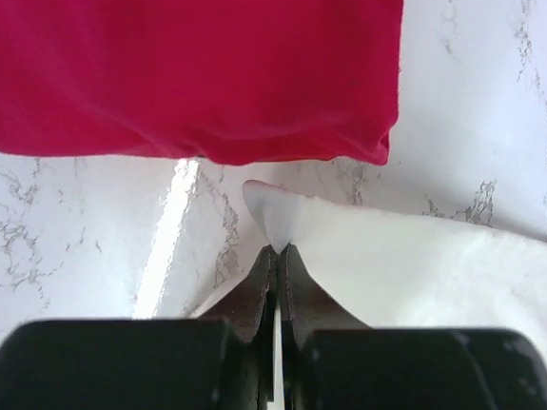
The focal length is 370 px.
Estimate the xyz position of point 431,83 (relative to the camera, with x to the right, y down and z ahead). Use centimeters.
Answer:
(11.4, -8.8, 26.4)

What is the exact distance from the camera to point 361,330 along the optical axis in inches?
1.31

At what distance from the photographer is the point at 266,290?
0.321 ft

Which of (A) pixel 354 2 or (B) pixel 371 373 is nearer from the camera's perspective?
(B) pixel 371 373

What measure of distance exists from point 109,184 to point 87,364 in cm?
25.3

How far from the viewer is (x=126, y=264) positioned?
0.275m

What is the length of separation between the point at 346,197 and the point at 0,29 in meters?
0.216

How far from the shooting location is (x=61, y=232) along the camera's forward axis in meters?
0.268

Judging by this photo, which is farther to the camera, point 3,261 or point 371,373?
point 3,261

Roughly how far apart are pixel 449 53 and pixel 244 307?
256 millimetres

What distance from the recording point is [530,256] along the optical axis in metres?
0.286

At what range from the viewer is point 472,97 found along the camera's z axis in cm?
26.8

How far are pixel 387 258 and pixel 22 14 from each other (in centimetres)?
24.2

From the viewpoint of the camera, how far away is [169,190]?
26.7cm

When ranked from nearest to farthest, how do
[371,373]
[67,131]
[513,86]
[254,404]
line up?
[371,373] → [254,404] → [67,131] → [513,86]

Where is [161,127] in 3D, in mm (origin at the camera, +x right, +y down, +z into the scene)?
(-41, -29, 139)

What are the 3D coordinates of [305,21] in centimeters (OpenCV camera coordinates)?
(1.0, -5.4, 10.9)

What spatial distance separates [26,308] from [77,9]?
9.49 inches

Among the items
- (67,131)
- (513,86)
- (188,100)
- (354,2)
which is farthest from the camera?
(513,86)

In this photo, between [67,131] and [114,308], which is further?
[114,308]

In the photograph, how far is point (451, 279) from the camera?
28.2cm

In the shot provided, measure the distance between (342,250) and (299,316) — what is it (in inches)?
7.13

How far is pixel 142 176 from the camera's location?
264 millimetres
